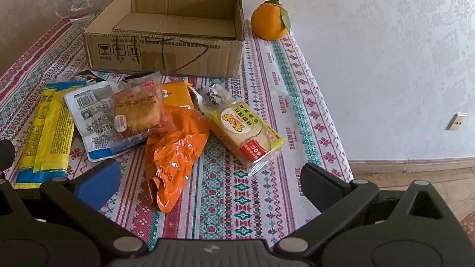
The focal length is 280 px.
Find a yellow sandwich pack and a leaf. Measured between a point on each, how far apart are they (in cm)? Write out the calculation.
Yellow sandwich pack: pixel (247, 132), depth ≈ 32.2 cm
Leaf: pixel (285, 18), depth ≈ 55.5 cm
Offset across the image ≈ 23.4 cm
Depth offset = 55.5 - 32.2 = 23.3 cm
Straight-line distance = sqrt(offset across the image^2 + depth offset^2) = sqrt(23.4^2 + 23.3^2) = 33.0 cm
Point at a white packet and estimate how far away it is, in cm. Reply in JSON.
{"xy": [92, 118], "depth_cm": 32.6}
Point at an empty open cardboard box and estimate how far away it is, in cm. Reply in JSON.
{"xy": [164, 56], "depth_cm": 41.7}
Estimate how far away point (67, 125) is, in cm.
31.2
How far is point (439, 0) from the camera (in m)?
0.574
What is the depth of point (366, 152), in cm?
93.2
